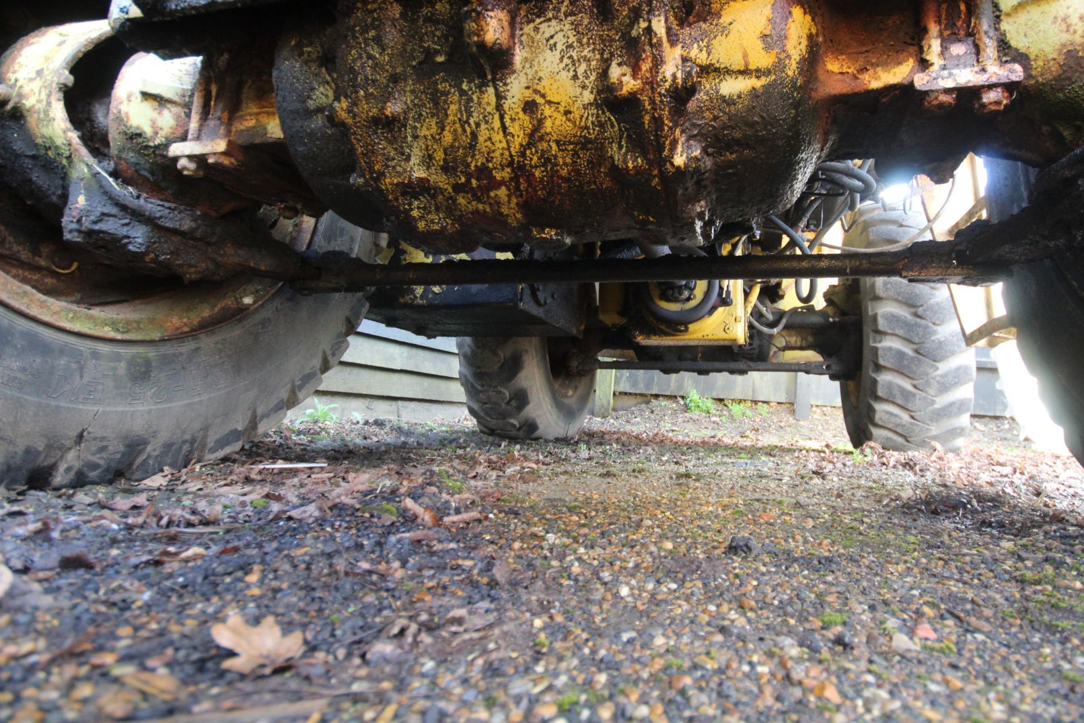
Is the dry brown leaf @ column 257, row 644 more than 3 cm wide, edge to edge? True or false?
True
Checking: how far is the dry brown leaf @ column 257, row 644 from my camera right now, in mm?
Roughly 766 mm.
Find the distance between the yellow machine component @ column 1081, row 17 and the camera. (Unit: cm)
That's 93.4 cm.
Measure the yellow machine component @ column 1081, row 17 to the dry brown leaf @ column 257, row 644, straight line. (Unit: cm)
Best guess: 112.9 cm.
